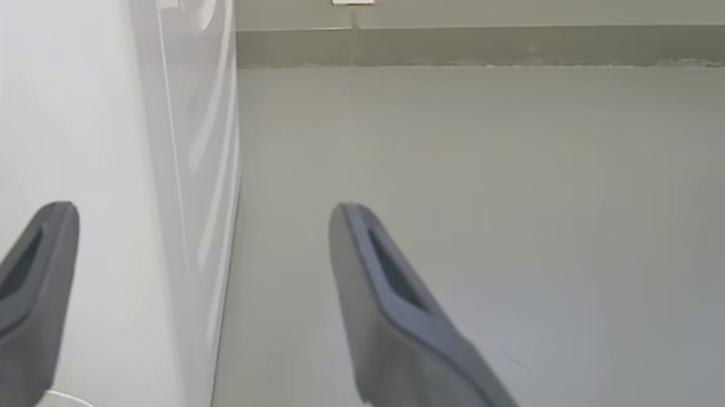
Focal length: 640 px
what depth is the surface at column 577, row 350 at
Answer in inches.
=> 25.7 inches
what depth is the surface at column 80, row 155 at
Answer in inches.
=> 11.3 inches
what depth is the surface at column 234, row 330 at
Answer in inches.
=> 24.7 inches
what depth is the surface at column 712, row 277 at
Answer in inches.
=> 29.1 inches
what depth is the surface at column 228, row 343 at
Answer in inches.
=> 24.1 inches
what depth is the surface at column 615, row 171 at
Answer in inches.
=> 34.1 inches
